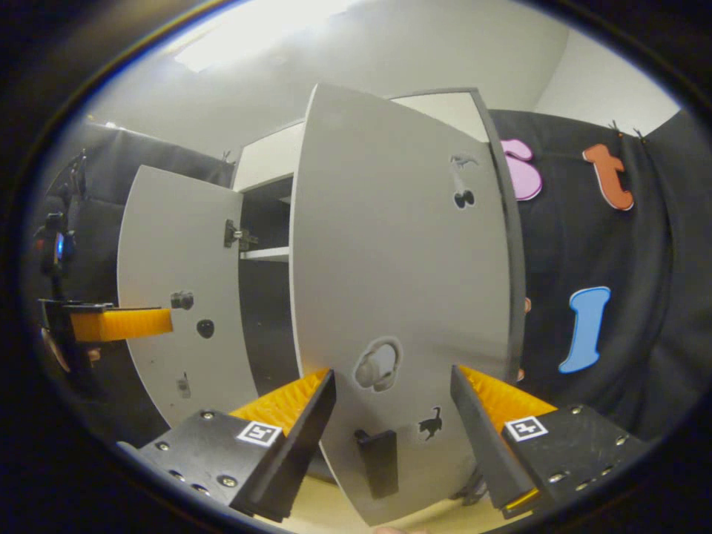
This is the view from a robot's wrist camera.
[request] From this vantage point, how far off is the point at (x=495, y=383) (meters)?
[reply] It's 0.103 meters away.
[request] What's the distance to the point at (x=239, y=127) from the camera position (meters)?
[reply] Close to 1.263 meters.
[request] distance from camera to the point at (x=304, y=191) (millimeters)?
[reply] The depth is 146 millimeters.
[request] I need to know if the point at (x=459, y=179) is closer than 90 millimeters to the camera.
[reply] No.
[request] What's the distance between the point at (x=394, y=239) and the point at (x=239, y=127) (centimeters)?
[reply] Around 177.4 centimeters.
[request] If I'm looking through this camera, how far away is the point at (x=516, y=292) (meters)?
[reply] It's about 0.236 meters away.
